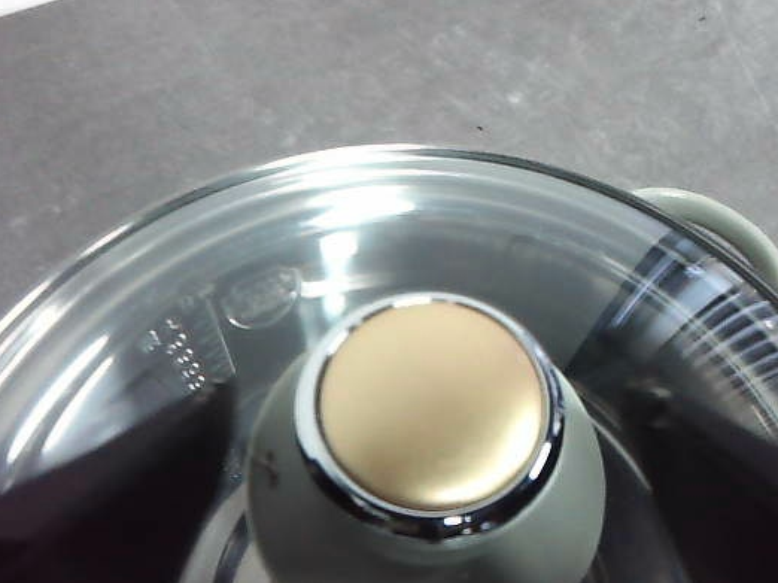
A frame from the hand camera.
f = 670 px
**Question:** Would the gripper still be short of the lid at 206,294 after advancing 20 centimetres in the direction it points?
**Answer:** No.

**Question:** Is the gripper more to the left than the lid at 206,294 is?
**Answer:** No.

